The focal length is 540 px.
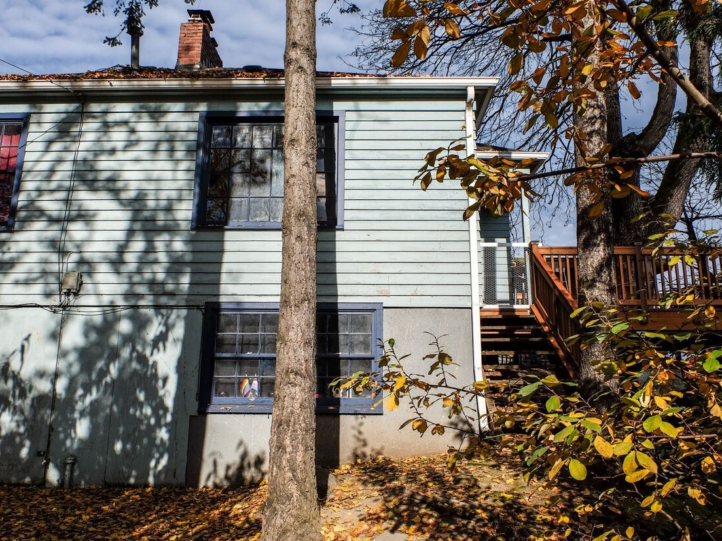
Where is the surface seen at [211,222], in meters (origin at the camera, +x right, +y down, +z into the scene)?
(-2.37, -0.76, 8.58)

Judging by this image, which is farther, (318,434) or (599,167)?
(318,434)

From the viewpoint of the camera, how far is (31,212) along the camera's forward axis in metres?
8.58

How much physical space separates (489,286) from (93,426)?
7.33 meters

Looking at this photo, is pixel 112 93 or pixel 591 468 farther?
pixel 112 93

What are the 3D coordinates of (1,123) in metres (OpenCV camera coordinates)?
(-5.99, -2.46, 9.05)

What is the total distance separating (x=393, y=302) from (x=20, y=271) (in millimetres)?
5792

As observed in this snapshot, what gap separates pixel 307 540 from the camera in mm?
4921

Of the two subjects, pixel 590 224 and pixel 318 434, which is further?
pixel 318 434

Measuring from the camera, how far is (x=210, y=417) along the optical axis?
7797mm

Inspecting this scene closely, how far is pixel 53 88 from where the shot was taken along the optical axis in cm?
879

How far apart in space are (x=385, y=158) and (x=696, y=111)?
6278 millimetres

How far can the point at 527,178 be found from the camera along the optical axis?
234 centimetres

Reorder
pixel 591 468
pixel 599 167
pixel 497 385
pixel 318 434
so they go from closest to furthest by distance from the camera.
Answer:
pixel 599 167, pixel 497 385, pixel 591 468, pixel 318 434

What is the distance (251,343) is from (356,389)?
5786 millimetres

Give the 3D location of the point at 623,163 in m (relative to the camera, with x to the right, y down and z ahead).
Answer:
(1.19, -0.48, 2.40)

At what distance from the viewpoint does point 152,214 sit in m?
8.47

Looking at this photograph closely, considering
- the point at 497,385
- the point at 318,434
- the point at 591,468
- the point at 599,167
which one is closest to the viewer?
the point at 599,167

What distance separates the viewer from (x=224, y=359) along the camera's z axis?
26.5ft

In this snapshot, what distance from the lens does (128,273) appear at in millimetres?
8297

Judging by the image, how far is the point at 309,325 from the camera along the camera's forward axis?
18.3 feet

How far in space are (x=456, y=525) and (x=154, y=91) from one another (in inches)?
306

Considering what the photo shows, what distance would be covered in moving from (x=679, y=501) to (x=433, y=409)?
15.0 feet
